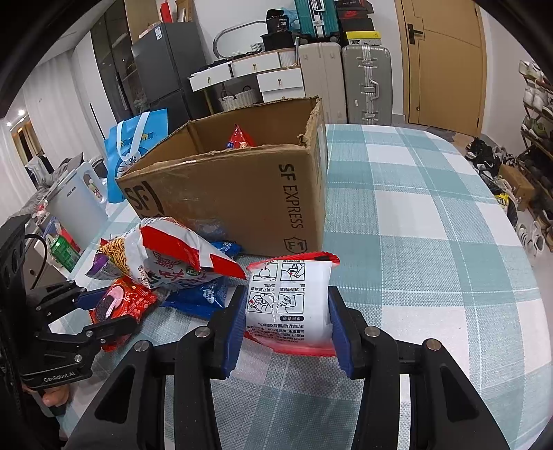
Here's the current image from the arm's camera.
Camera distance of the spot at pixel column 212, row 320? 8.5 centimeters
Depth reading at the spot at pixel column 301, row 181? 12.0 centimeters
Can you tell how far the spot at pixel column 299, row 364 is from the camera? 12.4 centimeters
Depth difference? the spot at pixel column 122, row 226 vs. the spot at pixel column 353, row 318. 20.8 centimeters
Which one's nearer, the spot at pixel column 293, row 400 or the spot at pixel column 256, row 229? The spot at pixel column 293, row 400
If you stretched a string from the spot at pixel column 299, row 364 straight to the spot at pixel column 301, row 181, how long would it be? 11.6 centimeters
